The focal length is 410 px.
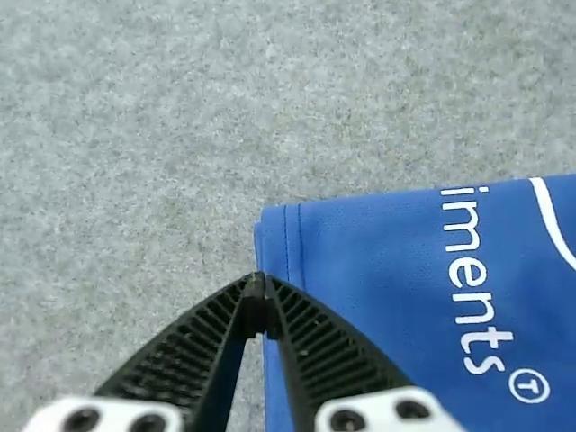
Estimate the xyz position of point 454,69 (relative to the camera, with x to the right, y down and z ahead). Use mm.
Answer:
(85, -69, 200)

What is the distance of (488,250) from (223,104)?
5.85 inches

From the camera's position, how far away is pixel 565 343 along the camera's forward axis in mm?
146

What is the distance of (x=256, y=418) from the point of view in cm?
17.2

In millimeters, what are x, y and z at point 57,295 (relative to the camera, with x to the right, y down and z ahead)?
(-114, 43, 213)

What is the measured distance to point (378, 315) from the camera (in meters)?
0.16

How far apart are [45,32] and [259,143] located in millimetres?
178

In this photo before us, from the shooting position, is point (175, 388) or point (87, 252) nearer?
point (175, 388)

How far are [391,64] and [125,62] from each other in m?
0.16

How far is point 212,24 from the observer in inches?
9.54

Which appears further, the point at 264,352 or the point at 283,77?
the point at 283,77

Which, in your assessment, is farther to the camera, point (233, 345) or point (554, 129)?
point (554, 129)

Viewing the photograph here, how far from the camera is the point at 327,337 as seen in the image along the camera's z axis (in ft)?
0.32

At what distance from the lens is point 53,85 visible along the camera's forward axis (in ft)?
0.84

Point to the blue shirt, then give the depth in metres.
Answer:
(423, 297), 0.158 metres

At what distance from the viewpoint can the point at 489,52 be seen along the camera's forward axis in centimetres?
19.8

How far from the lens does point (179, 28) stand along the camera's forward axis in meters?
0.25

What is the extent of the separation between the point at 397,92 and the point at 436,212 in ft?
0.23
